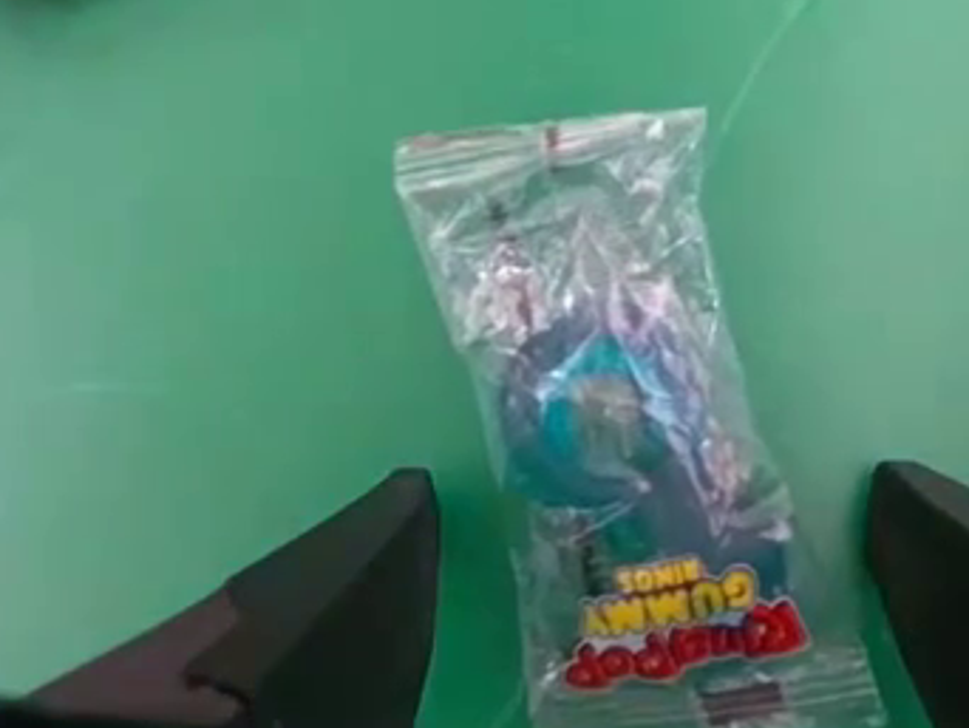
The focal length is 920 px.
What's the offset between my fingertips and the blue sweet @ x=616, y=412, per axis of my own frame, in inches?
Left by 0.2 inches, then up by 0.6 inches, then back by 0.0 inches.
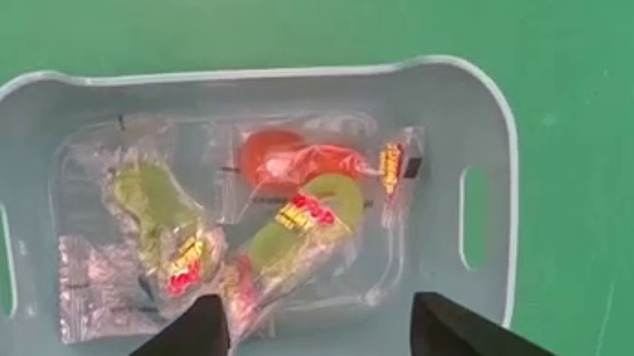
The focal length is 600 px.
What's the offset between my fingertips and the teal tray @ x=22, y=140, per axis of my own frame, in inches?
Left by 3.1 inches, then up by 0.8 inches, then forward by 3.0 inches.
